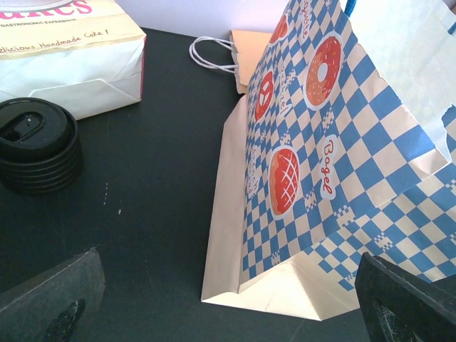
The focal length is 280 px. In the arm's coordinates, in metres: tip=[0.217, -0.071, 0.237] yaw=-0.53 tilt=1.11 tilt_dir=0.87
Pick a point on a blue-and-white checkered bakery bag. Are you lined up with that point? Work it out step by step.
Blue-and-white checkered bakery bag: pixel (350, 176)
Where the gripper would land if it went straight down: (153, 338)
Gap right in the image ~ 0.065 m
Gap up in the image ~ 0.054 m
Image right, in the arm's axes = (cos(yaw), sin(yaw)) = (cos(-0.53), sin(-0.53)) = (0.863, -0.506)
Image up, in the arm's axes = (-sin(yaw), cos(yaw)) = (0.506, 0.863)
Move = gap right * image right + gap up * image up = 0.065 * (0.863, -0.506) + 0.054 * (0.506, 0.863) = (0.083, 0.014) m
Target = tip + move = (0.217, -0.071) + (0.083, 0.014) = (0.300, -0.057) m
Length of the move = sqrt(0.083**2 + 0.014**2) = 0.084 m
Lined up (within 0.02 m)? 0.084 >= 0.02, so no
